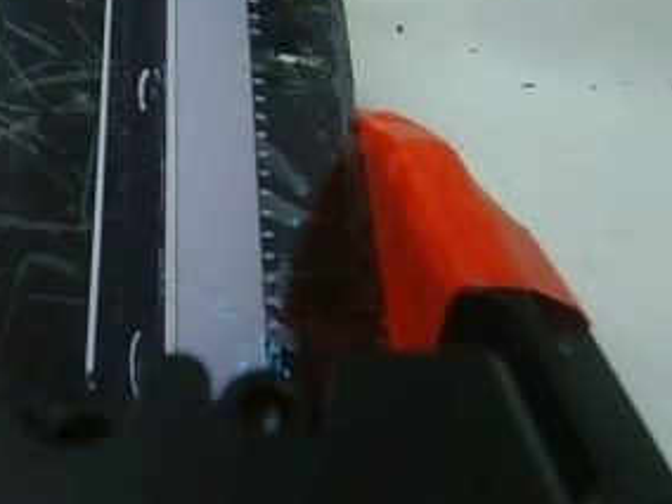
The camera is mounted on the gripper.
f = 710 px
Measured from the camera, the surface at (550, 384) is 0.083 m away.
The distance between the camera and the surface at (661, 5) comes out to 0.228 m.
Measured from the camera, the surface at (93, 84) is 0.106 m away.
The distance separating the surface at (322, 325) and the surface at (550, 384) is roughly 0.033 m.
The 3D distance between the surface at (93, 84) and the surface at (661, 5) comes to 0.184 m.
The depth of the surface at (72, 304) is 0.093 m.
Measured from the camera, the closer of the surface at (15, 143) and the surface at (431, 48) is the surface at (15, 143).
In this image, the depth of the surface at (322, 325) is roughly 0.106 m.
